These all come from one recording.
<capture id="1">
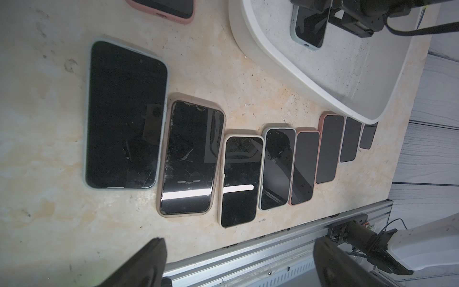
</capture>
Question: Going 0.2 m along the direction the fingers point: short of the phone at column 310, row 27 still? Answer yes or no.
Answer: yes

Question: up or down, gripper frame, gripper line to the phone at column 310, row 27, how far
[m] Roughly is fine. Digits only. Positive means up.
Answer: +0.14

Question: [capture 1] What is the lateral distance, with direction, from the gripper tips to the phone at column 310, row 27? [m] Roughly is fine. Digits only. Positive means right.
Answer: +0.12

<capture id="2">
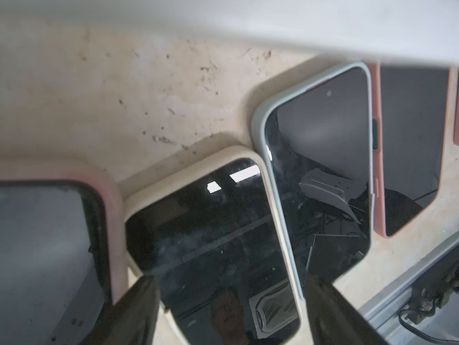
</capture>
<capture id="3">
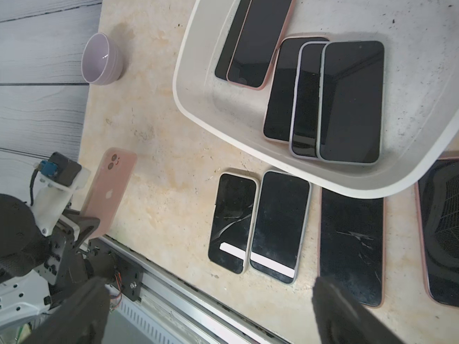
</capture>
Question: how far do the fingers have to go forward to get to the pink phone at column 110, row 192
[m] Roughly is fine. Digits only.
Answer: 0.24

